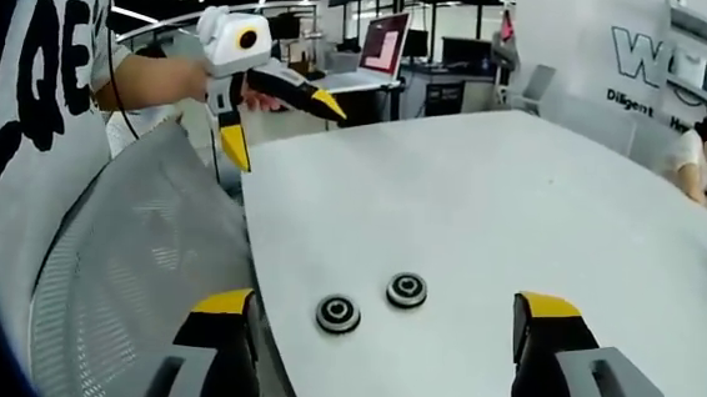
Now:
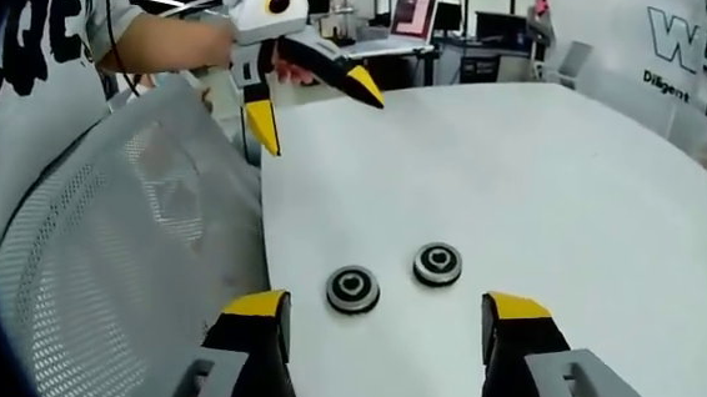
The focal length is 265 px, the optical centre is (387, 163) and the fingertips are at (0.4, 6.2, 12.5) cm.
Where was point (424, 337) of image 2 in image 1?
[400, 350]
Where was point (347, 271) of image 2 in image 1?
[333, 299]
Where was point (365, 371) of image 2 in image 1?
[354, 379]
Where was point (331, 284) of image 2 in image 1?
[320, 309]
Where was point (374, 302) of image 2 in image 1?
[356, 323]
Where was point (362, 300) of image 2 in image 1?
[346, 322]
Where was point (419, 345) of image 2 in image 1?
[396, 356]
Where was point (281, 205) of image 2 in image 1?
[265, 238]
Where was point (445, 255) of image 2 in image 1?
[412, 282]
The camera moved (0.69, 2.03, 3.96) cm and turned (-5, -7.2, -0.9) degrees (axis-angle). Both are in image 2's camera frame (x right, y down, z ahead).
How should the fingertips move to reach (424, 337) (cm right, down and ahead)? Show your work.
In image 1: (400, 350)
Lens distortion: too large to triangulate
Depth by eye ≈ 16.7 cm
Right of the camera ≈ 2.8 cm
Down from the camera ≈ 13.1 cm
Offset = (right, down, depth) − fingertips = (2.8, 13.1, 16.7) − (0.4, 6.2, 12.5) = (2.4, 6.9, 4.2) cm
If I closed now, would that point be between the fingertips? no
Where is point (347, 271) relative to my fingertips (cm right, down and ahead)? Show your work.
In image 1: (333, 299)
Lens distortion: too large to triangulate
Depth by eye ≈ 21.0 cm
Right of the camera ≈ -3.4 cm
Down from the camera ≈ 9.2 cm
Offset = (right, down, depth) − fingertips = (-3.4, 9.2, 21.0) − (0.4, 6.2, 12.5) = (-3.8, 3.0, 8.5) cm
If I closed now, would that point be between the fingertips? no
